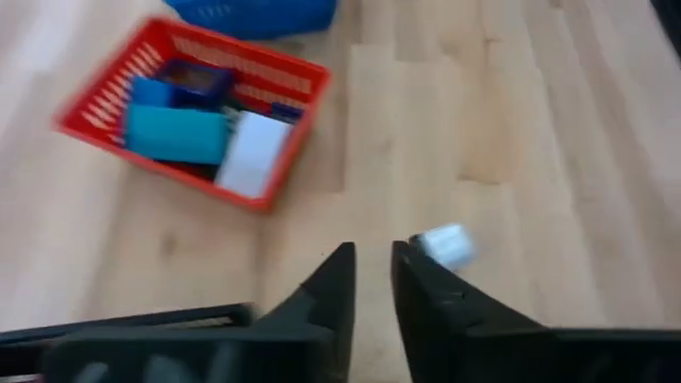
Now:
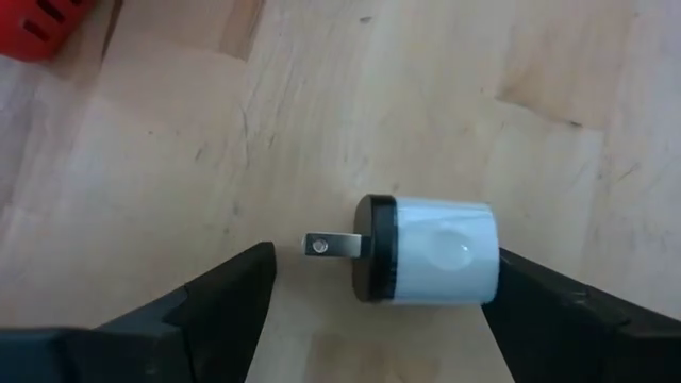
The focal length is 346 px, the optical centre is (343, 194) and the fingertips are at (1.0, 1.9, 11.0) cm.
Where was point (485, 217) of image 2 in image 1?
[457, 235]
